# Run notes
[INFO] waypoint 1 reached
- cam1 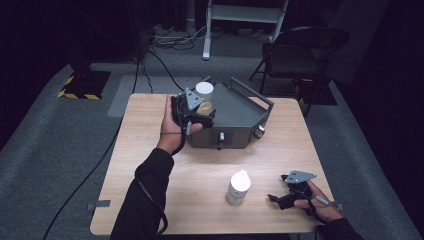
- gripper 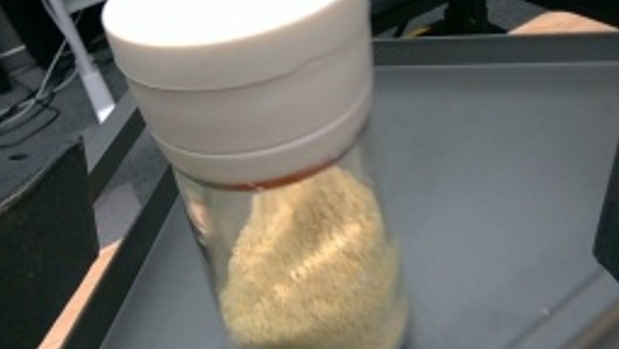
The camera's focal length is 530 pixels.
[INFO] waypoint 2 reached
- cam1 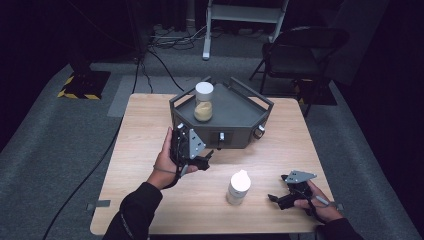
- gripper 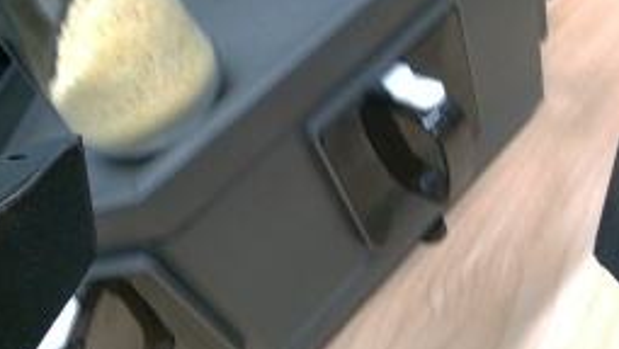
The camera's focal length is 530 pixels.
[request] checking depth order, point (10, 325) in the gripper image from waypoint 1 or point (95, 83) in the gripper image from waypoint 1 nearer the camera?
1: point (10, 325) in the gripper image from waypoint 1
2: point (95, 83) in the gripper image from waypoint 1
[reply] 1
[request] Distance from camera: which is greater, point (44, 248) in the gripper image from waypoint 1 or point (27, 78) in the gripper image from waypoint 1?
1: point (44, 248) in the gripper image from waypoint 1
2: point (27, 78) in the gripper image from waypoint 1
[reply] 2
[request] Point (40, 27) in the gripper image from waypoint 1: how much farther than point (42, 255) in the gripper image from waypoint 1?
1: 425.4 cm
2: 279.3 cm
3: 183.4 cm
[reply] 3
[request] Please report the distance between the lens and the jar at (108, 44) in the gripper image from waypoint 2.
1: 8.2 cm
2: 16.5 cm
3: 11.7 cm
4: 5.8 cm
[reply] 2
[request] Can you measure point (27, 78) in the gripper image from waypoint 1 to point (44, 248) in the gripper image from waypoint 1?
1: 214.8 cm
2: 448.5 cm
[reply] 1
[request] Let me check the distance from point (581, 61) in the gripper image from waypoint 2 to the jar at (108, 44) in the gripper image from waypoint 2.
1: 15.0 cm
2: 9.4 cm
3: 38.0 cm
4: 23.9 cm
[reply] 4
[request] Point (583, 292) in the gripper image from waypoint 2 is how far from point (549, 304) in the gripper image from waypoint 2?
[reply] 1.4 cm.
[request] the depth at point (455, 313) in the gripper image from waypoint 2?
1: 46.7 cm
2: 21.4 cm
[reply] 2
